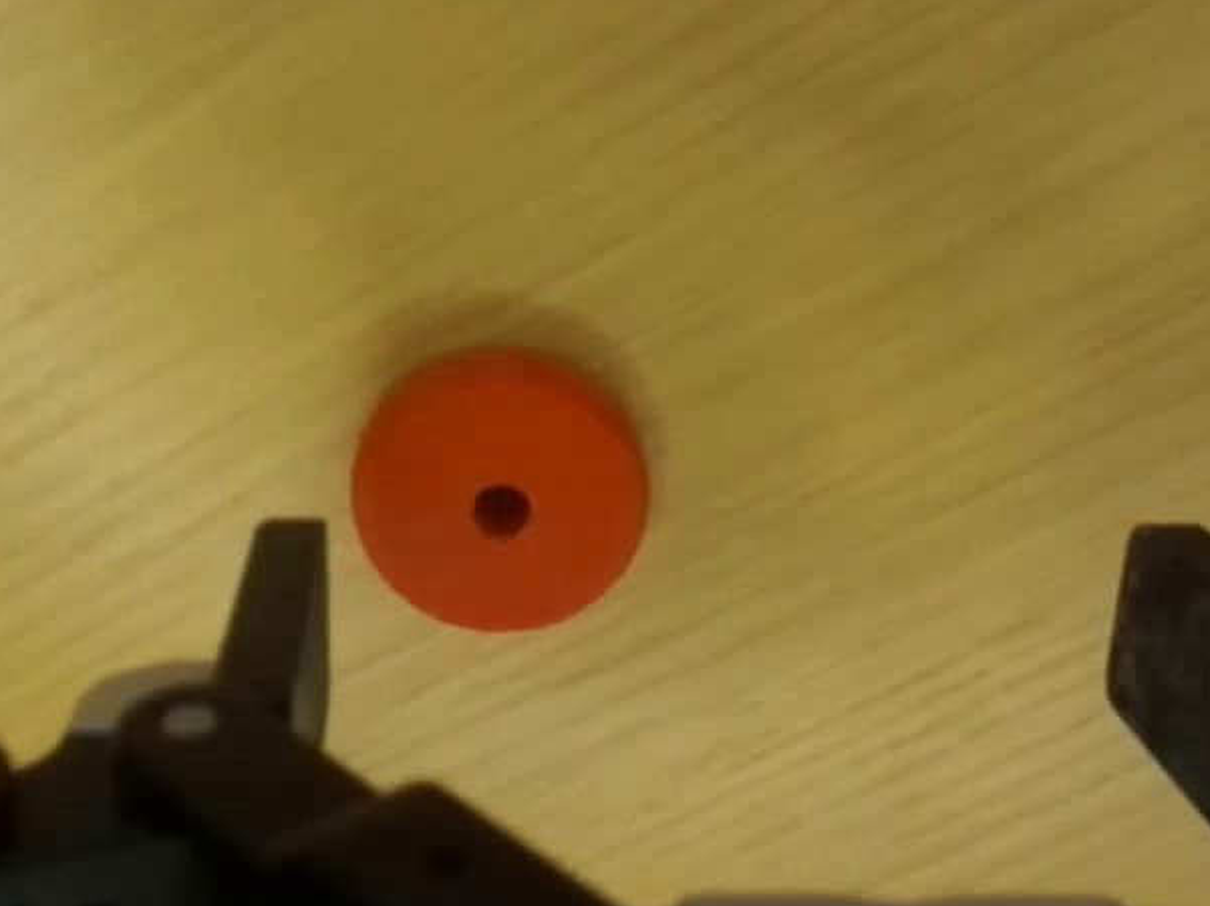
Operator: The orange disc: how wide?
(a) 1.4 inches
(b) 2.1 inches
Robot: a
